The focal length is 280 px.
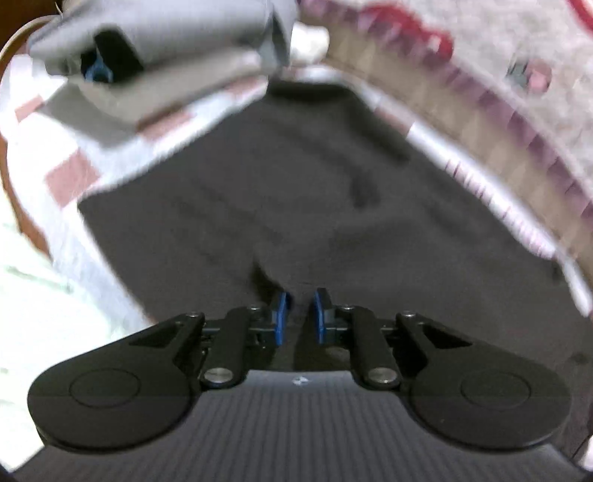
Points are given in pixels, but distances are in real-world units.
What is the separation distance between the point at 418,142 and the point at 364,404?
16.87 inches

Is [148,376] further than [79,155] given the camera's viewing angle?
No

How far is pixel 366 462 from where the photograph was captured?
1.46 inches

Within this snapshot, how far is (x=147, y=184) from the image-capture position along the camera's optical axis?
0.733 ft

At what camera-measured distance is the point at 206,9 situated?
242 mm

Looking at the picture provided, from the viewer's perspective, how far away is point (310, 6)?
377mm

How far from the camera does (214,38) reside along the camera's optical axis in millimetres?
253

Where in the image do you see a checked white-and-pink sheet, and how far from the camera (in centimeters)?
(69,178), 20.7 centimeters

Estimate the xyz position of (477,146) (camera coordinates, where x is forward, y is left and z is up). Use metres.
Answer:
(0.416, -0.336, 0.173)

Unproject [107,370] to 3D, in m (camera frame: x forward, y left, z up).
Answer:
(0.054, 0.049, -0.034)

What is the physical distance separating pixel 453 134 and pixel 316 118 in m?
0.292

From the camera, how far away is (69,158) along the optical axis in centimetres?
21.9

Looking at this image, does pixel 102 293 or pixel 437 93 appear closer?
pixel 102 293

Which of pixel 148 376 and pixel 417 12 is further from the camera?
pixel 417 12

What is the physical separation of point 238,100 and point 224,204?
0.604 feet

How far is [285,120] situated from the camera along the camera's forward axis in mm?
314

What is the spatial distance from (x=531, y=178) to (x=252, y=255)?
0.515m

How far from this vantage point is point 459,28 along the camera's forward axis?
0.296 metres

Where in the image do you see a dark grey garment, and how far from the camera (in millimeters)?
[281, 192], 249 millimeters
